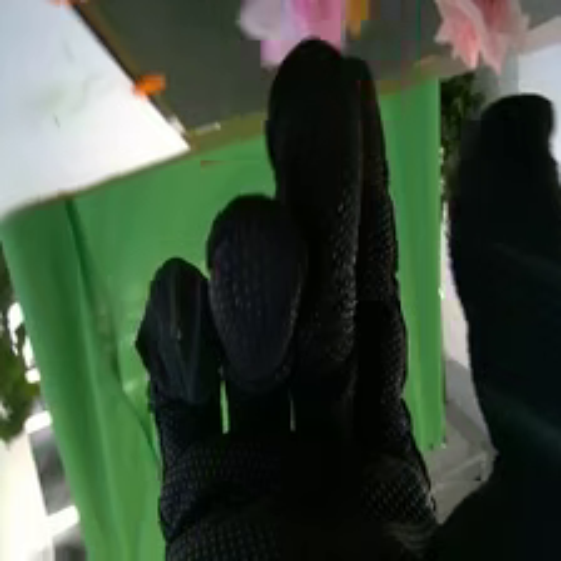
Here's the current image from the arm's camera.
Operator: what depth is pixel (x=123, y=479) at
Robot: ~132.3 centimetres.
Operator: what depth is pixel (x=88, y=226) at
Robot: ~120.1 centimetres.
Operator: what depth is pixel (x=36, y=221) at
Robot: ~108.0 centimetres.
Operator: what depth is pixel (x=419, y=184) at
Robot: ~131.9 centimetres.
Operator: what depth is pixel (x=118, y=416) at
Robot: ~129.2 centimetres.
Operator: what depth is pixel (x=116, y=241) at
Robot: ~121.3 centimetres.
